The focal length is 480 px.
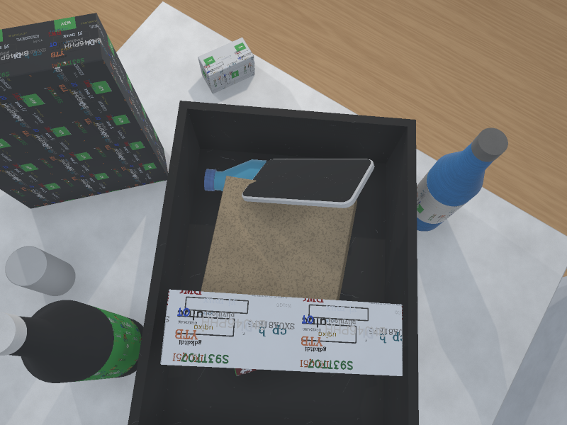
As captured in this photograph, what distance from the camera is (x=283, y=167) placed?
589 millimetres

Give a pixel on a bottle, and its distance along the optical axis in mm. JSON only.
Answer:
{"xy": [456, 178], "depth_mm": 532}

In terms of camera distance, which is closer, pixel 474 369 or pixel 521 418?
pixel 474 369

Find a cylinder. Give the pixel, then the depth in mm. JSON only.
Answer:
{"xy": [40, 271], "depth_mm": 564}

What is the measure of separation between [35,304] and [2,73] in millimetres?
344

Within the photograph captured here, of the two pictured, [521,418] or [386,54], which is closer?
[521,418]

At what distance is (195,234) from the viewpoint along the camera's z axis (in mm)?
673

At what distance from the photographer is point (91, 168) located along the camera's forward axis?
23.94 inches

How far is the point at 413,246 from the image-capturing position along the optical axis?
0.55 meters

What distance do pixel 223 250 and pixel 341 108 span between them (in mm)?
309

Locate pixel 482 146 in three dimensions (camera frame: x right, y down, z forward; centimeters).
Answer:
(19.7, -6.5, 47.2)

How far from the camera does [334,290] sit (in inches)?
21.61

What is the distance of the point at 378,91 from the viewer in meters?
1.52

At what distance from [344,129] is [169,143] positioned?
0.884ft

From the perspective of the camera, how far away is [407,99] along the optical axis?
1.51 meters

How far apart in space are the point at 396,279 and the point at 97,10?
1.45 meters

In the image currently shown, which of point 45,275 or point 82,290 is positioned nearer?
point 45,275

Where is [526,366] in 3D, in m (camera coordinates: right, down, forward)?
(0.384, 0.244, 0.755)

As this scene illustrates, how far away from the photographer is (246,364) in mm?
418

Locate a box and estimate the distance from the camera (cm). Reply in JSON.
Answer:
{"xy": [70, 115], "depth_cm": 49.0}
